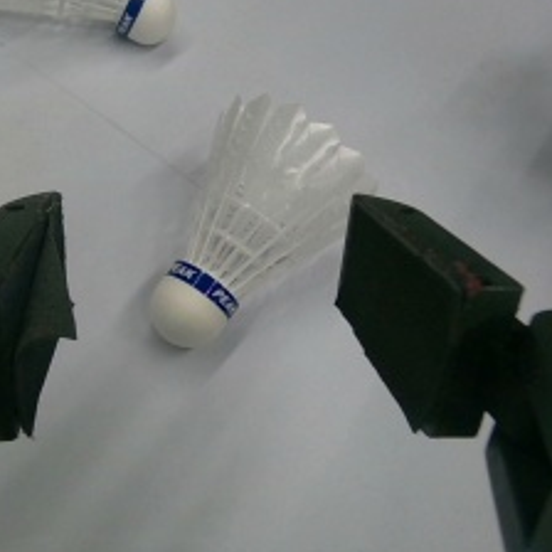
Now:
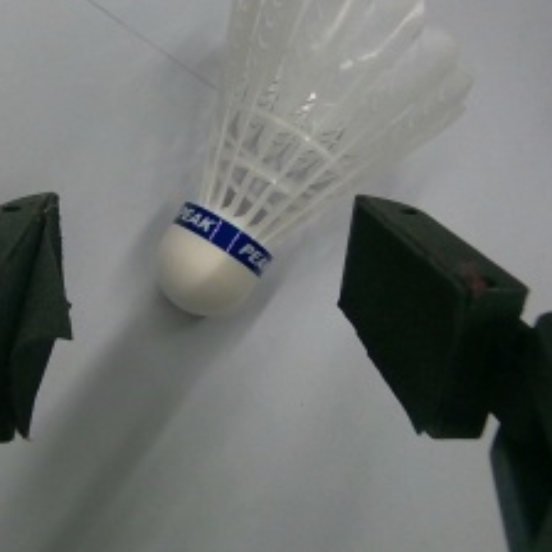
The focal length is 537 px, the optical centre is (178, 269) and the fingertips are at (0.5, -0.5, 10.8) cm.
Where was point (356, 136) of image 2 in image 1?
[297, 217]
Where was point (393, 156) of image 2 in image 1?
[324, 233]
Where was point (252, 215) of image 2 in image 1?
[224, 269]
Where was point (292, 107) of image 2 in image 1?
[253, 195]
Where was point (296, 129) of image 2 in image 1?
[257, 210]
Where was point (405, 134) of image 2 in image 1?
[332, 217]
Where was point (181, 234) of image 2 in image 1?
[171, 282]
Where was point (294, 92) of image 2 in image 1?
[254, 185]
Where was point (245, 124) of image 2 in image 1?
[220, 205]
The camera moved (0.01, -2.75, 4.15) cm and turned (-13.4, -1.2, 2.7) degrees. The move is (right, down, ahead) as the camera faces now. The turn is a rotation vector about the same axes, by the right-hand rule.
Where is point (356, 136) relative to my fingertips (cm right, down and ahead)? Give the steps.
Same point in image 1: (297, 217)
Lens distortion: small
With the camera's turn undone = (297, 217) rotated by (13.4, 1.2, -2.7) degrees = (310, 78)
Shift in y = 78 − 136 = -58 px
Pixels from centre = 78 − 269 = -191 px
Depth = (focal length × move down − pixels from centre × move ahead) ÷ shift = (537 × (-2.75) − (-191) × 4.15) ÷ (-58) = (-1476.75 − (-792.65)) ÷ (-58) = -684.1 ÷ (-58) = 11.8 cm
Right of the camera = (x − centre x) × depth ÷ focal length = (356 − 178) × 11.8 ÷ 537 = 3.9 cm
Down from the camera = (y − centre y) × depth ÷ focal length = (136 − 269) × 11.8 ÷ 537 = -2.9 cm
Offset = (right, down, depth) − fingertips = (3.9, -2.9, 11.8) − (0.5, -0.5, 10.8) = (3.4, -2.4, 1.0) cm
If I closed now, would that point be between the fingertips? no
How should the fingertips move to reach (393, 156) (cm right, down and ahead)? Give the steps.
Same point in image 1: (324, 233)
Lens distortion: small
With the camera's turn undone = (324, 233) rotated by (13.4, 1.2, -2.7) degrees = (338, 94)
Shift in y = 94 − 156 = -62 px
Pixels from centre = 94 − 269 = -175 px
Depth = (focal length × move down − pixels from centre × move ahead) ÷ shift = (537 × (-2.75) − (-175) × 4.15) ÷ (-62) = (-1476.75 − (-726.25)) ÷ (-62) = -750.5 ÷ (-62) = 12.1 cm
Right of the camera = (x − centre x) × depth ÷ focal length = (393 − 178) × 12.1 ÷ 537 = 4.8 cm
Down from the camera = (y − centre y) × depth ÷ focal length = (156 − 269) × 12.1 ÷ 537 = -2.5 cm
Offset = (right, down, depth) − fingertips = (4.8, -2.5, 12.1) − (0.5, -0.5, 10.8) = (4.3, -2.0, 1.3) cm
If I closed now, would that point be between the fingertips? no
